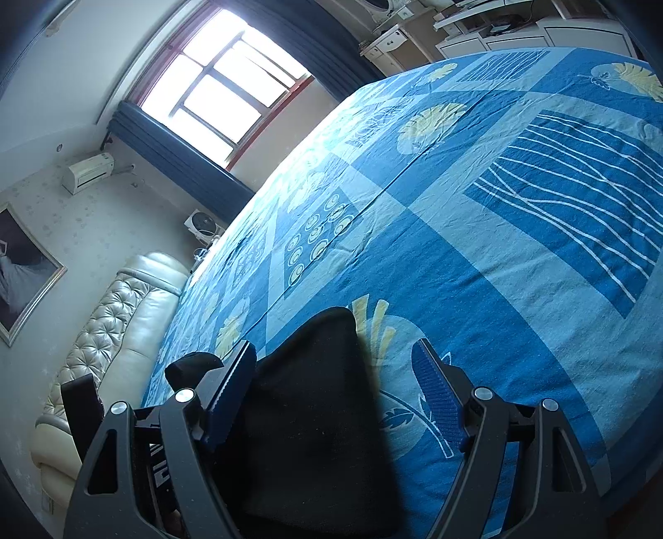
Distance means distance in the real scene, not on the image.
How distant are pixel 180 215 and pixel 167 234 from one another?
0.537 m

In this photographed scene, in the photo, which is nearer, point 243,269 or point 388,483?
point 388,483

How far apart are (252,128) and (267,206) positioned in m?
2.590

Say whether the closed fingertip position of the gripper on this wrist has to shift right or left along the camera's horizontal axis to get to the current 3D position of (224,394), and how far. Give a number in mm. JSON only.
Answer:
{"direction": "left", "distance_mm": 41}

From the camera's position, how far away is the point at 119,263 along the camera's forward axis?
5.433 ft

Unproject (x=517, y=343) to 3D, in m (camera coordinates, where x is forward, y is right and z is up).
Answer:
(0.102, 0.093, -0.034)

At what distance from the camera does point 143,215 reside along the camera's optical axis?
226.1 centimetres

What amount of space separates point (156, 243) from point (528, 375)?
291.0cm

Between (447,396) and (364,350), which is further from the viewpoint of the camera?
(364,350)

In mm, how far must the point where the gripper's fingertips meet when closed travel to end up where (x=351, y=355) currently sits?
46

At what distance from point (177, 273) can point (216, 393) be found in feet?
6.927

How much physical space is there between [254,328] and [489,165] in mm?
358

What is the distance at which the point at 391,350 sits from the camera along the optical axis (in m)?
0.165

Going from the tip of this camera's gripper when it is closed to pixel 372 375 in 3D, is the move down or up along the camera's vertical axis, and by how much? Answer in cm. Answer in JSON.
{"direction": "down", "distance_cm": 3.1}

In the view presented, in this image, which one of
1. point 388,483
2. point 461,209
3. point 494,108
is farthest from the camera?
point 494,108

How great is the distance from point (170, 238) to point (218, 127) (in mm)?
1585

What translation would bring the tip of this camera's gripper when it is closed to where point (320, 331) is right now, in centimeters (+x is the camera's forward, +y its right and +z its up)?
(6.6, -1.2, -0.6)

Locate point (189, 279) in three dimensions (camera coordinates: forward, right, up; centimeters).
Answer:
(173.3, -111.9, -1.6)

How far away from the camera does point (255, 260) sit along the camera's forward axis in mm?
564

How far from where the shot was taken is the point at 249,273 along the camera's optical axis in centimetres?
54.7

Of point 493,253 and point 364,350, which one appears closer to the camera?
point 493,253

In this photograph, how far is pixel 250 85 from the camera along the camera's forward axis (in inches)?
95.14

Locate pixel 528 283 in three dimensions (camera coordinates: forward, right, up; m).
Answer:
(0.112, 0.109, -0.004)

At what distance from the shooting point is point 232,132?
2733 millimetres

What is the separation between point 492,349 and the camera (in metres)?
0.111

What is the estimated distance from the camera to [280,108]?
2560 mm

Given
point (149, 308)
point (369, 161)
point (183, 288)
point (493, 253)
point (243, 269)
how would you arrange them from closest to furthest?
1. point (493, 253)
2. point (369, 161)
3. point (243, 269)
4. point (149, 308)
5. point (183, 288)
